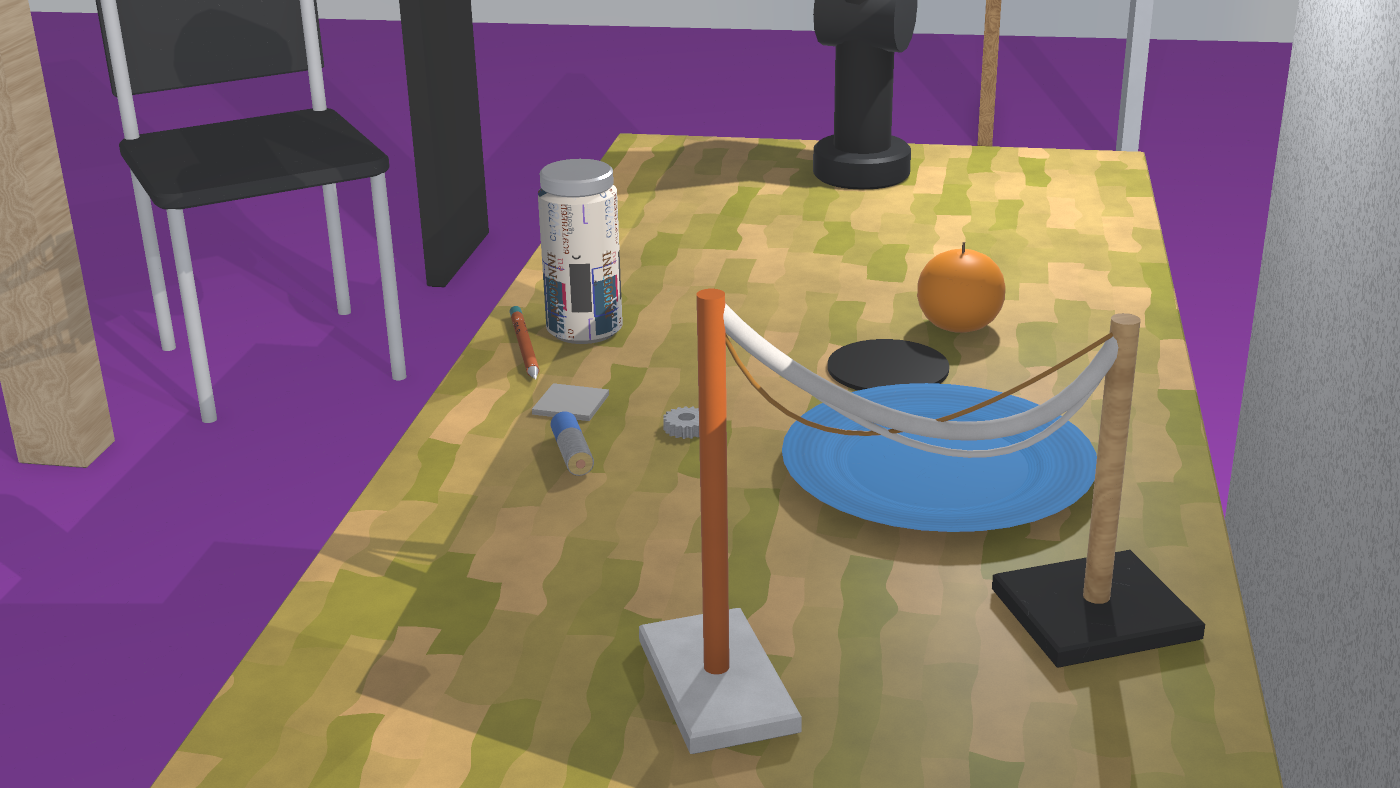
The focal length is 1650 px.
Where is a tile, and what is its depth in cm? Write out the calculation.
Pixel: (571, 401)
Edges: (541, 398), (600, 405)
Size in the image = sqrt((600 - 541)^2 + (405 - 398)^2) = 59 px
Physical size: about 5.0 cm
Depth = focal length * physical size / size in the image = 1650 * 5.0 / 59 = 139.8 cm
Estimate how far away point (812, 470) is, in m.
1.227
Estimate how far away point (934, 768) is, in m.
0.936
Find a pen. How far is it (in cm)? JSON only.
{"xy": [524, 342], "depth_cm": 144.7}
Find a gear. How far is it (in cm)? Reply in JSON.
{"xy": [682, 422], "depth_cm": 130.5}
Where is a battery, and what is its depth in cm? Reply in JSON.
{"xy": [572, 443], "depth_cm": 125.4}
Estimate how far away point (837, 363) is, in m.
1.413
